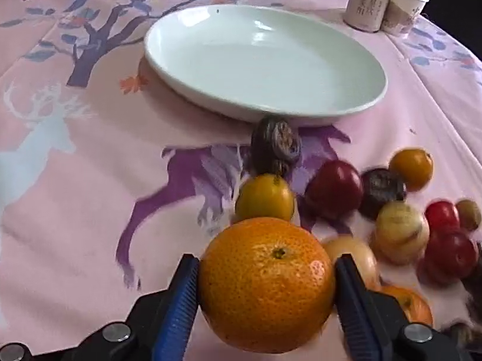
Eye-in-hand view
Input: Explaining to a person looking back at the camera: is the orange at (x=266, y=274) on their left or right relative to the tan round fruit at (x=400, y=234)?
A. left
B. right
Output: B. right
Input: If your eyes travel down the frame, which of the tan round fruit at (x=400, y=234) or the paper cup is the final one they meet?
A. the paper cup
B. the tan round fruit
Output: B. the tan round fruit
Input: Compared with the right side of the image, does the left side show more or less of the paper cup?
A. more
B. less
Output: B. less
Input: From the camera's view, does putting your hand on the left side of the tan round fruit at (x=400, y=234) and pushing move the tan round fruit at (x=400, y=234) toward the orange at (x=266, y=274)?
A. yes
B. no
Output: B. no
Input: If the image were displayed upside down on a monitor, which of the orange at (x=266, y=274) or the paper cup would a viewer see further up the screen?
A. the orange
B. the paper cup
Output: A. the orange
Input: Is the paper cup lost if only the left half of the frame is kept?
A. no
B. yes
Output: B. yes
